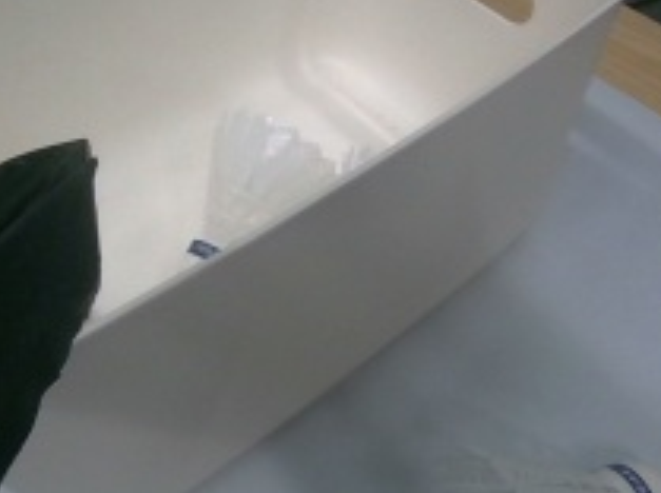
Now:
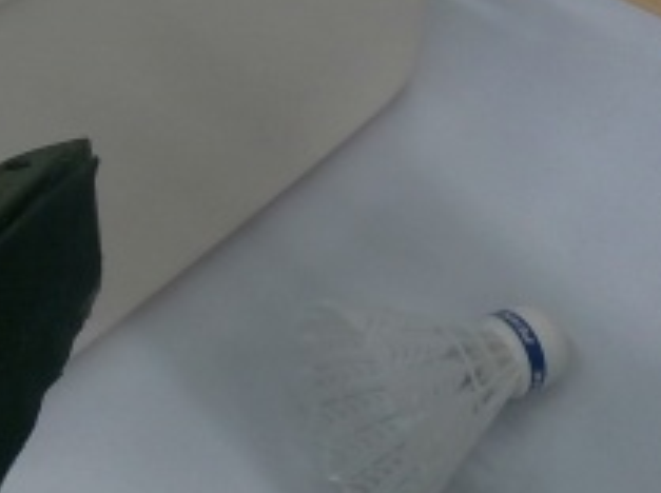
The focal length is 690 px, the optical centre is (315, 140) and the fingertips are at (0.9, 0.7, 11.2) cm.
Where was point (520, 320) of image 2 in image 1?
[637, 478]
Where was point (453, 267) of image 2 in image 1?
[568, 409]
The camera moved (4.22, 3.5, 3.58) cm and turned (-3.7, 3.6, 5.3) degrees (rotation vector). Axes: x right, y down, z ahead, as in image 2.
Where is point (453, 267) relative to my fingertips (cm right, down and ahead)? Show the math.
In image 1: (568, 409)
Lens distortion: small
Without the rotation = (568, 409) rotated by (3.7, -3.6, -5.3) degrees = (536, 333)
Disparity in x = 536 - 453 = 83 px
Pixels from centre = 536 - 315 = 221 px
Depth = (focal length * move right - pixels from centre * move ahead) / disparity = (690 * 4.22 - 221 * 3.58) / 83 = (2911.8 - 791.18) / 83 = 2120.62 / 83 = 25.5 cm
Right of the camera = (x - centre x) * depth / focal length = (453 - 315) * 25.5 / 690 = 5.1 cm
Down from the camera = (y - centre y) * depth / focal length = (267 - 140) * 25.5 / 690 = 4.7 cm
Offset = (right, down, depth) - fingertips = (5.1, 4.7, 25.5) - (0.9, 0.7, 11.2) = (4.2, 4.0, 14.3) cm
Between the fingers? no
